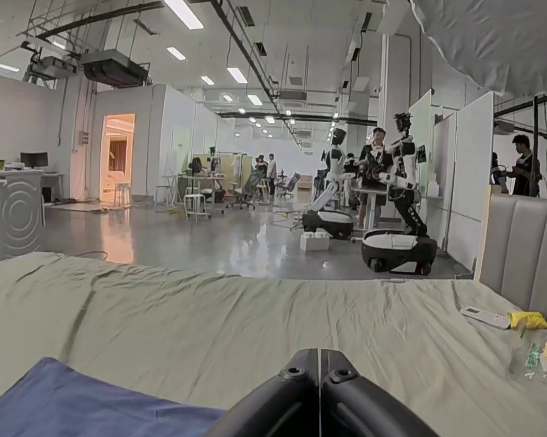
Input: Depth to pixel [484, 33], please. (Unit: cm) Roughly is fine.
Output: roughly 79 cm
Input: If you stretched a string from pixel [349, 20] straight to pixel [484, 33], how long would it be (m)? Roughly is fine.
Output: roughly 6.36 m
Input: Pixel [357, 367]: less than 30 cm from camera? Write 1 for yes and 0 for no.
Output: 0
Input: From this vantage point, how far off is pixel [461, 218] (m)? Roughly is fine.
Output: roughly 2.76 m
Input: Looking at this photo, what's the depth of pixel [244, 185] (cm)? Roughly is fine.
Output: roughly 706 cm
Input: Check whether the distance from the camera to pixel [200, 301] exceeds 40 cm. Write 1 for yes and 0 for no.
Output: 1
